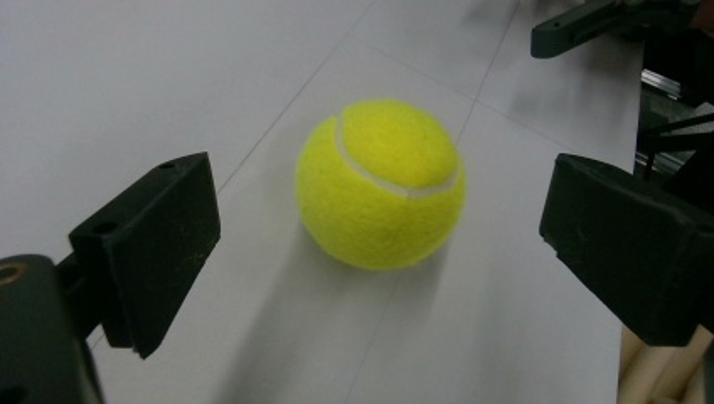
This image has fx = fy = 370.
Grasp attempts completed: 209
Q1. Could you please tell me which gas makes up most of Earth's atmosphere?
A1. Nitrogen

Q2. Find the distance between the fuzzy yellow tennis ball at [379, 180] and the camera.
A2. ~11.7 centimeters

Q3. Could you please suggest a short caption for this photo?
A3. Tennis ball between gripper fingers

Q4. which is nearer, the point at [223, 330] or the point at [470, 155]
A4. the point at [223, 330]

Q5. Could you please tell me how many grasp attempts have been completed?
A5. 209 grasp attempts

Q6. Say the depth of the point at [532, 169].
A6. ~21.4 centimeters

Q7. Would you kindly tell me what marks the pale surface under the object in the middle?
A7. Thin, straight dark lines

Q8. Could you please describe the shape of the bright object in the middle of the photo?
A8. It is round, like a sphere.

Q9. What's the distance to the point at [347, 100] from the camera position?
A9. ~20.9 centimeters

